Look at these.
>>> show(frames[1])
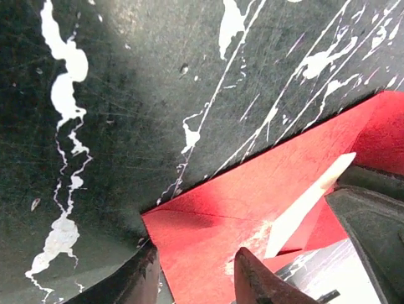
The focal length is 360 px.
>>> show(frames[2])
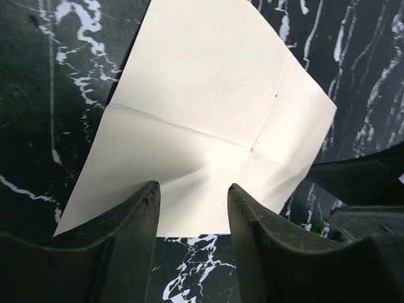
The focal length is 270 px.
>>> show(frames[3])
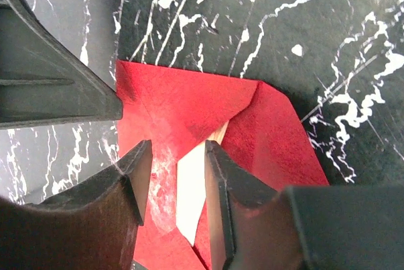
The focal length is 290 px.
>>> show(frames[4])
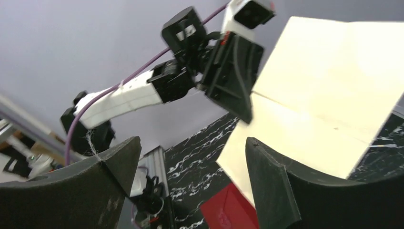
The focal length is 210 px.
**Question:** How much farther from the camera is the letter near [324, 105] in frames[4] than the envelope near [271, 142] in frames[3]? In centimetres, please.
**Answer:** 5.4 cm

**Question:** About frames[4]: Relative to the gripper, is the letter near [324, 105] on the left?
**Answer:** no

